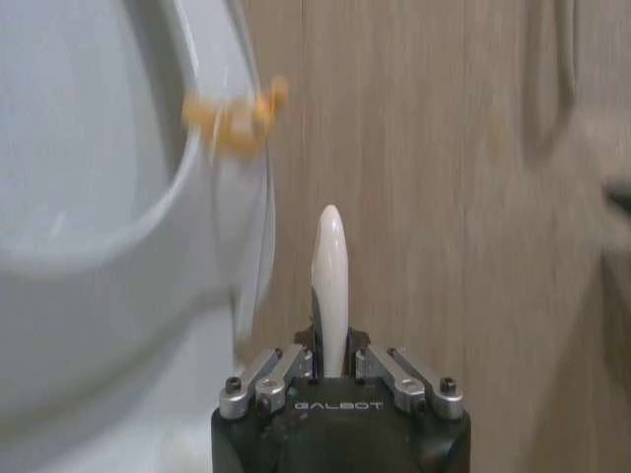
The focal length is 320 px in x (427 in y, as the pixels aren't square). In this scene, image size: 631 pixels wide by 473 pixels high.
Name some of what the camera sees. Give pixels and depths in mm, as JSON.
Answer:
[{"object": "toilet lid", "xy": [212, 148], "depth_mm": 261}, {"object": "toilet brush", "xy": [330, 285], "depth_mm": 192}]

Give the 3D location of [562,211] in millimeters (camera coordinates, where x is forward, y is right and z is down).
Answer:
(425, 333, -32)

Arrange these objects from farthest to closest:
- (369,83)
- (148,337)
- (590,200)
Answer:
(369,83), (590,200), (148,337)

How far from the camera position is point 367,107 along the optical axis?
1.806ft

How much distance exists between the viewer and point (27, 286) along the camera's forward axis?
0.16 m

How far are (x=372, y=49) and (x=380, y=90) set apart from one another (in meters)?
0.06

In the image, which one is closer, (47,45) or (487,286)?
(47,45)

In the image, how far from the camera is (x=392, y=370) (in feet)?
0.48

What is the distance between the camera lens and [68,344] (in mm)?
183

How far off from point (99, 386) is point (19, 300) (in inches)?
2.93

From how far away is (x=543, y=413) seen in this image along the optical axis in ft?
1.44

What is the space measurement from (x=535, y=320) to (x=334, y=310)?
39.1cm

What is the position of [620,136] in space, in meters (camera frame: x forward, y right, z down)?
(0.396, 0.384, -0.101)

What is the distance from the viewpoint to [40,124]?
0.717 ft

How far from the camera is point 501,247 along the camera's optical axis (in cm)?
45.9

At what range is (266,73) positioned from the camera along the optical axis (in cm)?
65.0

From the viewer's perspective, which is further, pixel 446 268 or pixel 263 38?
pixel 263 38

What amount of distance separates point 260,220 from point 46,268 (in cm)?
17.5
